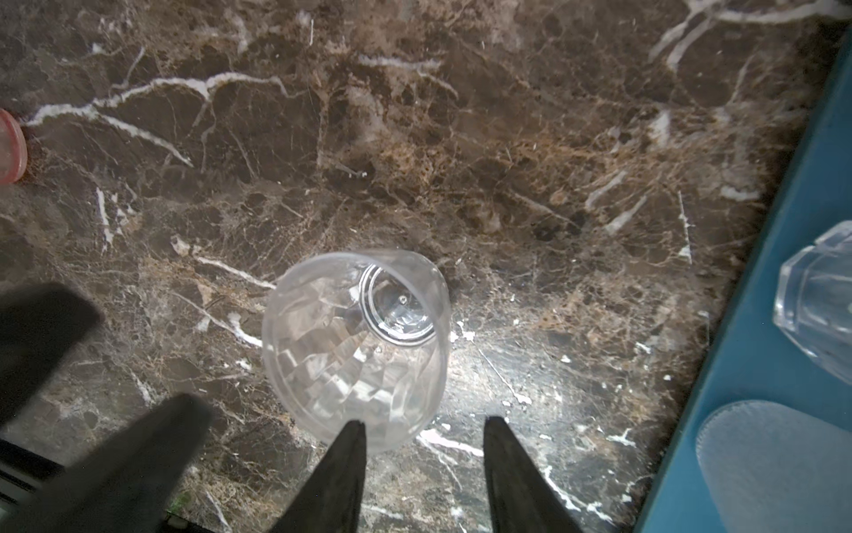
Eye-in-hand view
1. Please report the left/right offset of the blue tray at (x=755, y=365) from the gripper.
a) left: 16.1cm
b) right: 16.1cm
b) right: 16.1cm
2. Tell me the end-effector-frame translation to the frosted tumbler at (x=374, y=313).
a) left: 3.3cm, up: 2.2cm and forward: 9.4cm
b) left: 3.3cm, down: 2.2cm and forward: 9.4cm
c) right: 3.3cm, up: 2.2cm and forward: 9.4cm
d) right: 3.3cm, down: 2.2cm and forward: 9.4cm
b) left: 3.3cm, down: 2.2cm and forward: 9.4cm
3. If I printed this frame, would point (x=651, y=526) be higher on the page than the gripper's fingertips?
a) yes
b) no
b) no
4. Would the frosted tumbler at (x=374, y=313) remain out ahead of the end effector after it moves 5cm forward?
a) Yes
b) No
a) Yes
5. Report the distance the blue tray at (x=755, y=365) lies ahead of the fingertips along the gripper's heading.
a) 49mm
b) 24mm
a) 49mm
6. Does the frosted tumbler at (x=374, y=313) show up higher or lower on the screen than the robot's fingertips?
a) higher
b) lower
a) higher
